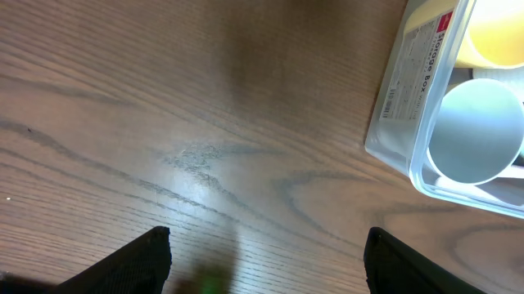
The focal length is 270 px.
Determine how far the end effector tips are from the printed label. around 17.5 cm
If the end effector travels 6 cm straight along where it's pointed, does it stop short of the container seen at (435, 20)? yes
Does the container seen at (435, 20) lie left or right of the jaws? right
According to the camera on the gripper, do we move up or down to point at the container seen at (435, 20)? up
